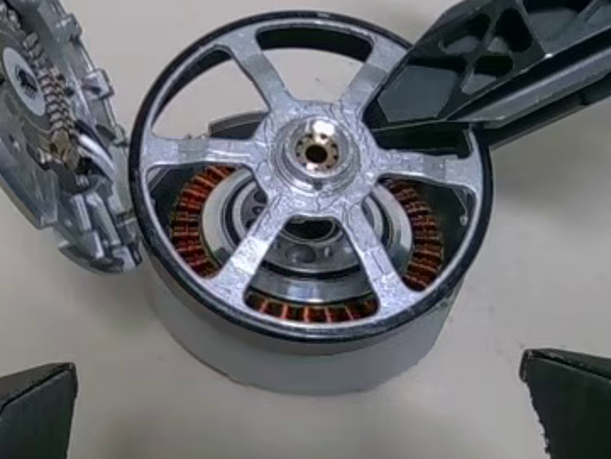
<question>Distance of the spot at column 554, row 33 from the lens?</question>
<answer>Roughly 0.143 m</answer>
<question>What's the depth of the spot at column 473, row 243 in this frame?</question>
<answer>Roughly 0.146 m</answer>
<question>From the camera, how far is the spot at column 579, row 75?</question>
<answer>Roughly 0.143 m</answer>
